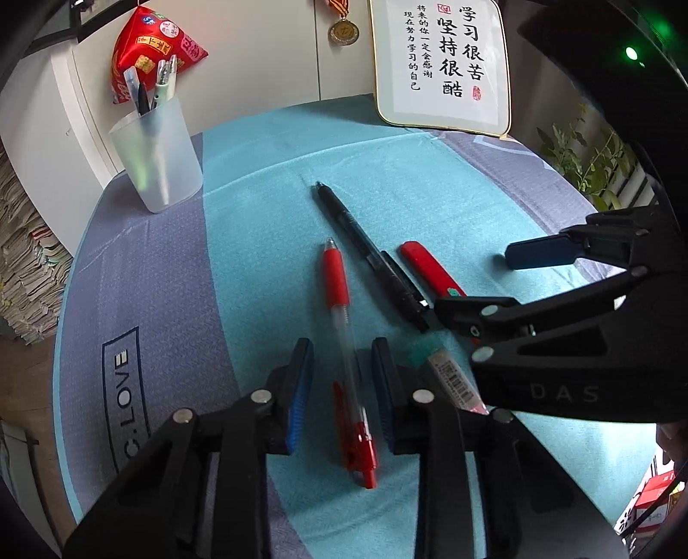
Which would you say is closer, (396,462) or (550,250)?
(396,462)

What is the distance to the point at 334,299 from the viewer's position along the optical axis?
0.139 metres

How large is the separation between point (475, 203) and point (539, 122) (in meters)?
0.682

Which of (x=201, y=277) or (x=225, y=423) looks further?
(x=201, y=277)

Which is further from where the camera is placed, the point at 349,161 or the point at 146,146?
the point at 349,161

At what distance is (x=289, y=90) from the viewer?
46.3 cm

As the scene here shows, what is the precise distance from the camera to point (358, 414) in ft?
0.341

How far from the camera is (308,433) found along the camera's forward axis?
0.104m

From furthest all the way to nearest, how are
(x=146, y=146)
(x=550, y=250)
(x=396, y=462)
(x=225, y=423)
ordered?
(x=146, y=146) → (x=550, y=250) → (x=396, y=462) → (x=225, y=423)

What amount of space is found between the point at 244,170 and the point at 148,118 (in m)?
0.109

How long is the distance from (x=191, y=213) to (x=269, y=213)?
74mm

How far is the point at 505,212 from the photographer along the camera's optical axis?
18.8 centimetres

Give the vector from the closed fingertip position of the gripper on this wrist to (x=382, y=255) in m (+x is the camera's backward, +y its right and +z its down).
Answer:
(-0.024, 0.022, -0.050)

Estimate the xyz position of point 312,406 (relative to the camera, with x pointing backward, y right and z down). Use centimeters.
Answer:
(-11.2, -1.5, 5.8)

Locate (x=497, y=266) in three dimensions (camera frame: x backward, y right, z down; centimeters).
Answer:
(-15.7, 10.3, -1.0)

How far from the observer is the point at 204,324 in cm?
13.5

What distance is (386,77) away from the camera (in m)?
0.239

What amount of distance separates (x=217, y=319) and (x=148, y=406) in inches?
2.70

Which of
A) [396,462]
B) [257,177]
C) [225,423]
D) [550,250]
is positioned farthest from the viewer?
[257,177]

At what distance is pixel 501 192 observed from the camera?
204 mm

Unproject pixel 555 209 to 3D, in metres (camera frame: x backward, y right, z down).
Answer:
(-0.196, 0.211, -0.072)

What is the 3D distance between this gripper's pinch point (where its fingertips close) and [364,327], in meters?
0.015

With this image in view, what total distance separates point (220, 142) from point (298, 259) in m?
0.230

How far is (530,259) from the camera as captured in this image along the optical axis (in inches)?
5.46

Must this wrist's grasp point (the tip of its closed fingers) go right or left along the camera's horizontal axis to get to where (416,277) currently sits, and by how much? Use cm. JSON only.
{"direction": "right", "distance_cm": 4.2}

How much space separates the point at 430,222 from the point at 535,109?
29.39 inches

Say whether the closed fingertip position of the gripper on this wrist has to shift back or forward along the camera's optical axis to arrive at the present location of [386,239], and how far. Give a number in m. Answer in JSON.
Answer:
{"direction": "forward", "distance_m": 0.039}
